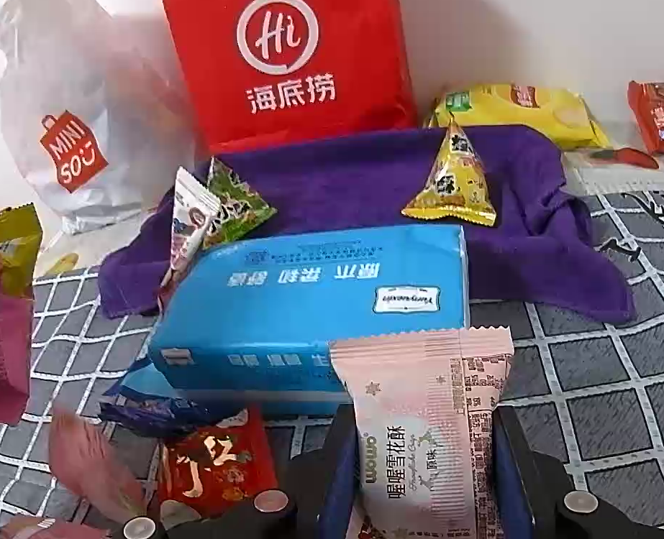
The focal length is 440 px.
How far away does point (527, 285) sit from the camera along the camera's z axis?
23.5cm

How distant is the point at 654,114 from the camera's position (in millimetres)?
368

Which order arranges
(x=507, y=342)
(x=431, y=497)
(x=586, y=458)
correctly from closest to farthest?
1. (x=431, y=497)
2. (x=507, y=342)
3. (x=586, y=458)

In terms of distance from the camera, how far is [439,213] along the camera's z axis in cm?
32.0

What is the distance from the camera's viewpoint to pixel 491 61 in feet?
1.489

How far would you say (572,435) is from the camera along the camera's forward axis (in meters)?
0.166

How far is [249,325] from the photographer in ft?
0.645

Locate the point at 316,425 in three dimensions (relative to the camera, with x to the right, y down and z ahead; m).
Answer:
(-0.010, 0.076, 0.210)

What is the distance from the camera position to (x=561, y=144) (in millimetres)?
387

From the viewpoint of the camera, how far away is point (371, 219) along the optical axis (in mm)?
347

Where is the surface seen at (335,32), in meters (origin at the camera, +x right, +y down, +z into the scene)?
(-0.006, -0.219, 0.372)

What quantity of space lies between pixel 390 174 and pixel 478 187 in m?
0.117

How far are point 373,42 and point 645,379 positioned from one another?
1.147ft

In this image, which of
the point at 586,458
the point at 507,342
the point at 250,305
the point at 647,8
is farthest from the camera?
the point at 647,8

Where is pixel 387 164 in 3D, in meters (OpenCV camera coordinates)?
(0.051, -0.102, 0.420)

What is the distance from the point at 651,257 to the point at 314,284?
0.710 feet

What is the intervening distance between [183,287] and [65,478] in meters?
0.118

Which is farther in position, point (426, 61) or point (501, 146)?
point (426, 61)

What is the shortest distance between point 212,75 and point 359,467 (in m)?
0.430

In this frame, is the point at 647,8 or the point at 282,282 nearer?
the point at 282,282

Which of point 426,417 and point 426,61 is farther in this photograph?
point 426,61

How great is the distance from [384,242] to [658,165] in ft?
1.101

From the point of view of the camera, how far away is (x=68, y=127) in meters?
0.428
